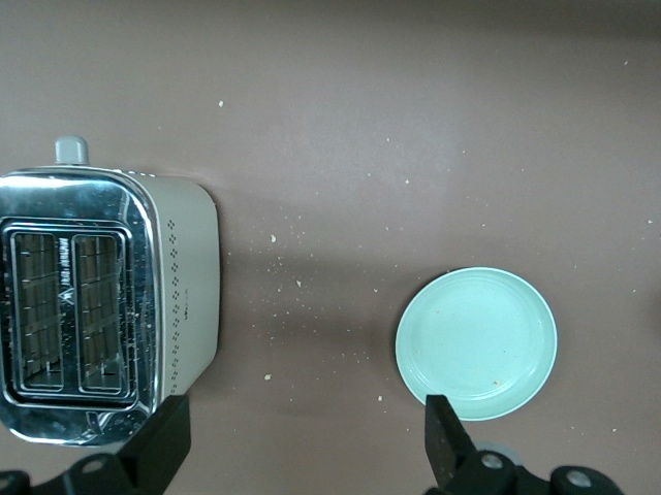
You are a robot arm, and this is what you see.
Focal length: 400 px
<question>Please report the distance between the lens and the blue plate seen at (476,344). Answer in inches. Tell me briefly.</question>
<answer>Somewhere near 20.1 in.</answer>
<question>What's the approach distance from the fingertips to the toaster seen at (72,281)? Answer in inches. Tell me briefly.</question>
<answer>6.8 in or so.</answer>
<question>Estimate the sideways and vertical offset of the toaster seen at (72,281) from the gripper's line of sight. Answer in inches. Tell me briefly.</question>
<answer>Approximately 8.3 in to the left and 0.9 in up.</answer>
<question>Is the blue plate seen at (476,344) rightward of where the gripper currently is?</question>
<answer>yes</answer>
